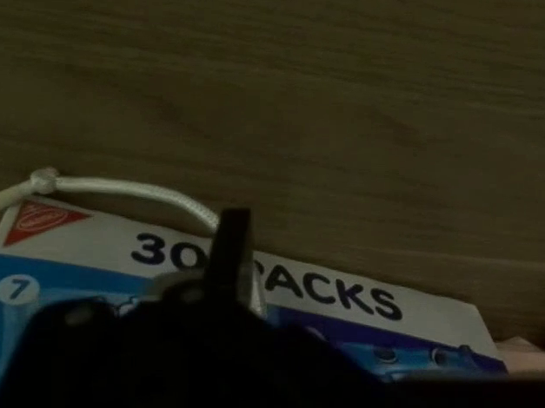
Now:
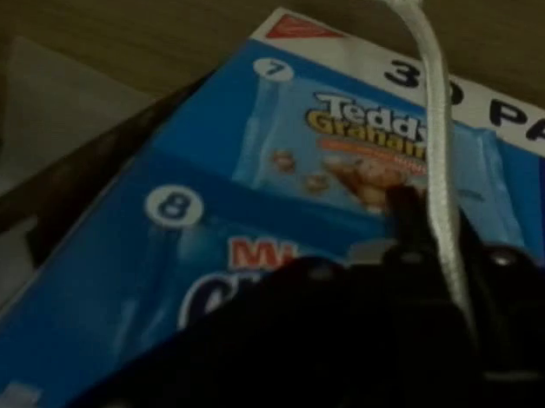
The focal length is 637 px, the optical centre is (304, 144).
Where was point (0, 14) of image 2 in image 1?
out of view
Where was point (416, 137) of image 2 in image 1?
hidden
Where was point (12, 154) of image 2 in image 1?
out of view
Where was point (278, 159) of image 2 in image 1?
out of view
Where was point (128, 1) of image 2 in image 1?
out of view
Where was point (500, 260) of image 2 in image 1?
on the gripper
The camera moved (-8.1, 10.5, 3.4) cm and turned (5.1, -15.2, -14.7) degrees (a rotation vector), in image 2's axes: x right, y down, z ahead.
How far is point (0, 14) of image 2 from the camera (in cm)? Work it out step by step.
Same point in image 1: out of view, so can't triangulate
Depth ≈ 34.7 cm
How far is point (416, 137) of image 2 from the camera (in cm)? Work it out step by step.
Same point in image 1: hidden, so can't triangulate
Depth ≈ 22.6 cm
